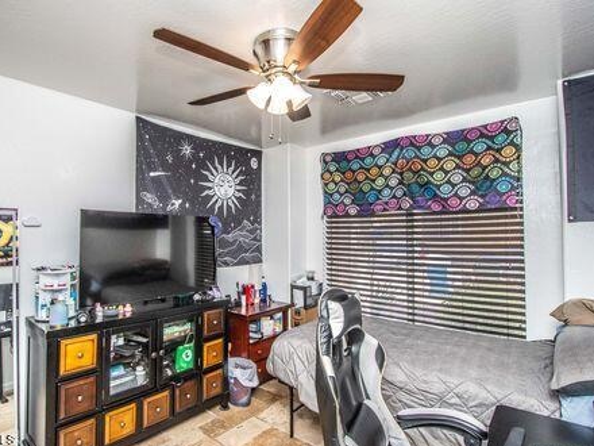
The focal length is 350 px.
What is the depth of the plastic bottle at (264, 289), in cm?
376.5
